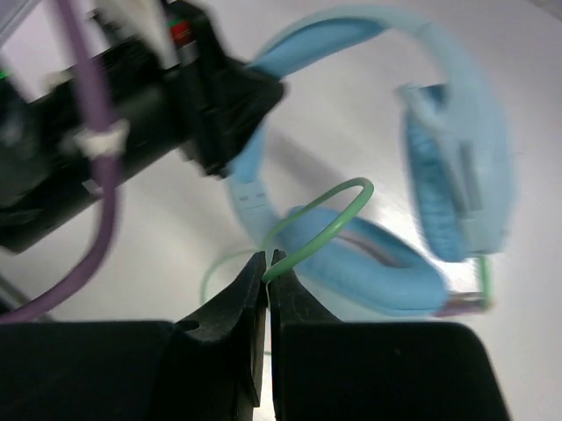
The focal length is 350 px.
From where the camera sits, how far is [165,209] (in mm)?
436

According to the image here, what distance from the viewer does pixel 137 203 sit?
0.438 meters

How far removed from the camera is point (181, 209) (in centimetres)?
43.6

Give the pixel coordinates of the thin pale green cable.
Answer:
(351, 183)

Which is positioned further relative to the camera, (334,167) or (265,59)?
(334,167)

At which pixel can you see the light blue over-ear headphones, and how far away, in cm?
(448, 175), 19.3 cm

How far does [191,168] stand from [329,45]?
0.273m

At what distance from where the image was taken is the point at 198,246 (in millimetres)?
430

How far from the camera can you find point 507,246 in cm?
41.8

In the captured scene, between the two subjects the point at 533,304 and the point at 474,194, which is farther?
the point at 533,304

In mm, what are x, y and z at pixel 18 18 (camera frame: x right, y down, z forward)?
(-364, -267, 474)

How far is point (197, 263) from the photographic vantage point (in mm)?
428

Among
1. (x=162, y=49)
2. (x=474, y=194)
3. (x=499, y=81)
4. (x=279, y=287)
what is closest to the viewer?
(x=279, y=287)

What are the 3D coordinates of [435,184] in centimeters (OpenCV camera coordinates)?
(8.8, -1.6, 20.0)

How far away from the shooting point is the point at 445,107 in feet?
0.608

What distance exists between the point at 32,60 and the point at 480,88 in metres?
0.545

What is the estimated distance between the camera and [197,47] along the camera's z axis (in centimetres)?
17.6

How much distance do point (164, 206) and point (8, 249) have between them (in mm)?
275

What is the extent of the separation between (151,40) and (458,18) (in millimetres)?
452
